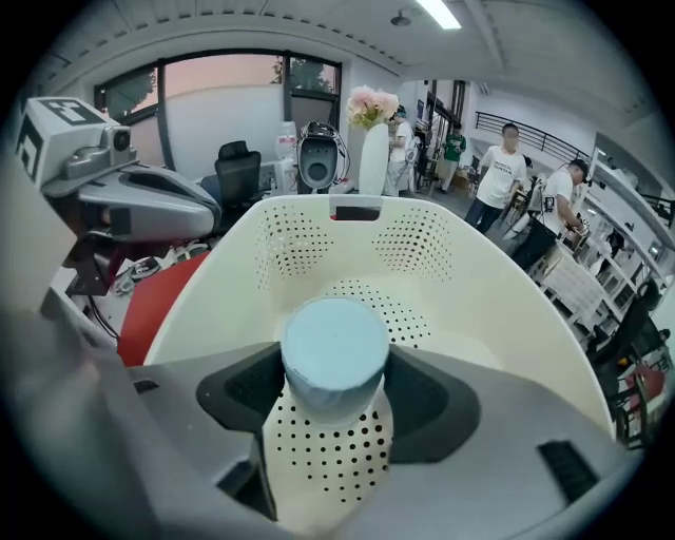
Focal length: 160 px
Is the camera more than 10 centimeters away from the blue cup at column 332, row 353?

nope

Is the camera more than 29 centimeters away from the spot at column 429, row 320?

nope

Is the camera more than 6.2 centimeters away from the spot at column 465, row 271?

yep

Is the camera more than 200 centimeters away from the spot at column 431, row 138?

yep

